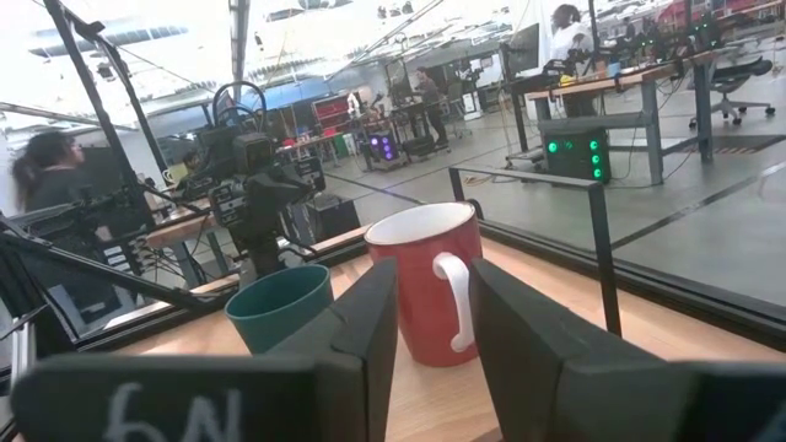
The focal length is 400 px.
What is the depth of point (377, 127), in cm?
524.0
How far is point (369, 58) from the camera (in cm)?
510.8
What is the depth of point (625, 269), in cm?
44.3
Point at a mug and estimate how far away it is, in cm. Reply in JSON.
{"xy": [423, 283], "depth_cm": 29.8}
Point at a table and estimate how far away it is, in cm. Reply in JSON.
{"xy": [553, 325], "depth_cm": 6.9}
